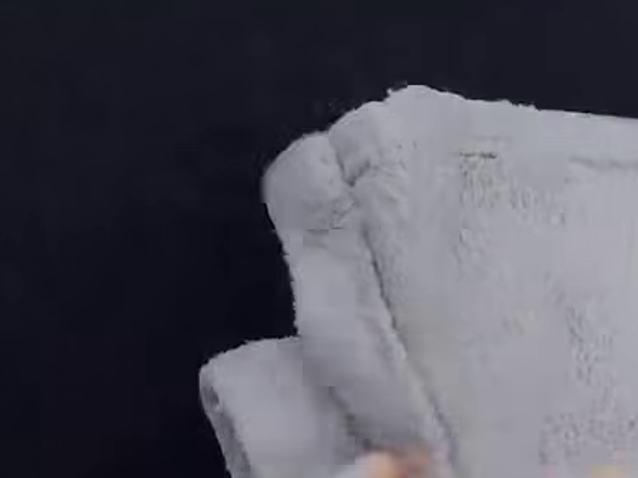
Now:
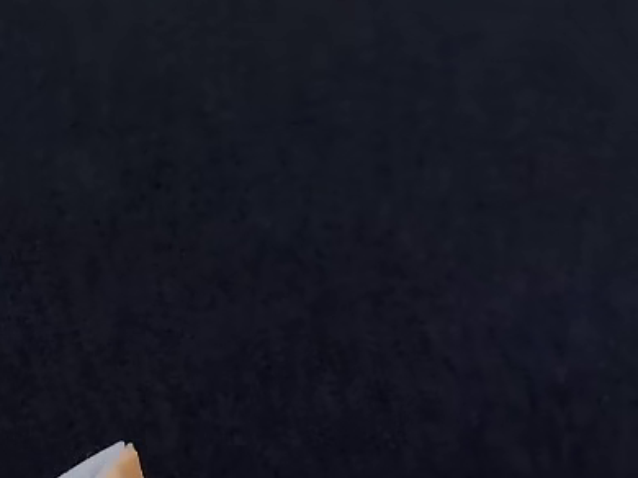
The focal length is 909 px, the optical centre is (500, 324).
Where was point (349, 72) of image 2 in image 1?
out of view
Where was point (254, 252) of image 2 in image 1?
out of view
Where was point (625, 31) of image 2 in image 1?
out of view
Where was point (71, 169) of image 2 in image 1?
out of view
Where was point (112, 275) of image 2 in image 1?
out of view
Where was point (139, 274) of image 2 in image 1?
out of view
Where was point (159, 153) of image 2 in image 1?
out of view
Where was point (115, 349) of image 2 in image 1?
out of view
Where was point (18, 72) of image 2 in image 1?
out of view
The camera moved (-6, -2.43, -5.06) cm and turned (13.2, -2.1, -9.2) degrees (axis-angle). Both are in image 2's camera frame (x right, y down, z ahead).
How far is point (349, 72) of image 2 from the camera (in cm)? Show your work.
Same point in image 1: out of view, so can't triangulate
Depth by eye ≈ 27.1 cm
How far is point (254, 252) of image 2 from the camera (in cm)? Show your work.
Same point in image 1: out of view, so can't triangulate
Depth by eye ≈ 22.8 cm
